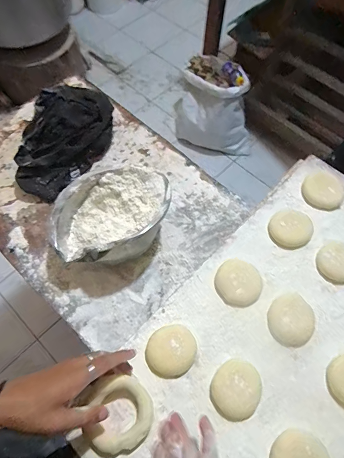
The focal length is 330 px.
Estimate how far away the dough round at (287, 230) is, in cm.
51.7
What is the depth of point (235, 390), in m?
0.404
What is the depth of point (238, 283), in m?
0.466
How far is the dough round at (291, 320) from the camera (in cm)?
45.1
